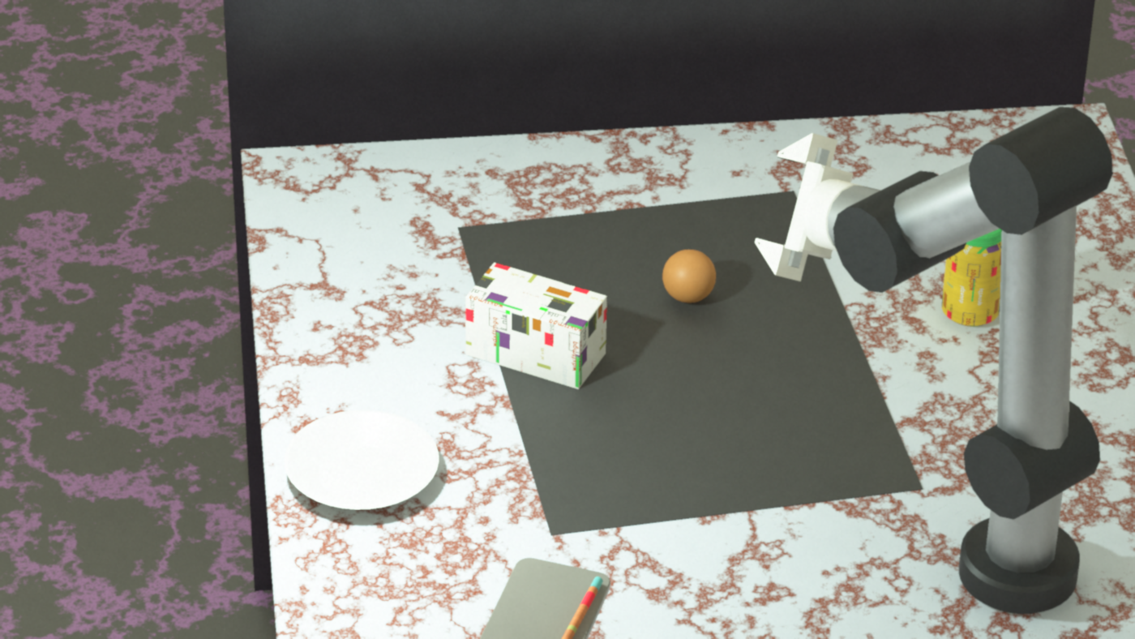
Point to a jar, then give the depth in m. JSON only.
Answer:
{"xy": [974, 281], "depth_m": 3.771}

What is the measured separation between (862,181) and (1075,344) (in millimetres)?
357

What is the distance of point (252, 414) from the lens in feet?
14.586

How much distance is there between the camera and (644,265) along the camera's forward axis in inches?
153.14

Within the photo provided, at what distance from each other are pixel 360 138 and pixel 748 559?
927mm

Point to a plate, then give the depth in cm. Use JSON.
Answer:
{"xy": [361, 459], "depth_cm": 362.1}

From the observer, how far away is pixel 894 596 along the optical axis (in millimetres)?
3476

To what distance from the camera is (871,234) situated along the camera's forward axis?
3.374 meters

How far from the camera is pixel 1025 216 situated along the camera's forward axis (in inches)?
125.90

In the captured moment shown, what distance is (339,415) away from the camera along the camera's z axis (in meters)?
3.646

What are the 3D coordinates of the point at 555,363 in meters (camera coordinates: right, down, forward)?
(-0.012, 0.046, 3.712)

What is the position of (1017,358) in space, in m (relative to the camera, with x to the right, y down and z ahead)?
(0.414, 0.036, 3.312)

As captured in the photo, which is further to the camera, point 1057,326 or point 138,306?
point 138,306

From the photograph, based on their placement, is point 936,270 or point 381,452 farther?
point 936,270

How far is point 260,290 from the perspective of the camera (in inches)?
151.46

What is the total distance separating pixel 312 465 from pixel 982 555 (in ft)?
2.215

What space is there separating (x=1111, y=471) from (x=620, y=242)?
0.619 metres

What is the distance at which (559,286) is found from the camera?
146.88 inches

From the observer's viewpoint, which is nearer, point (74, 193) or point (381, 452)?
point (381, 452)
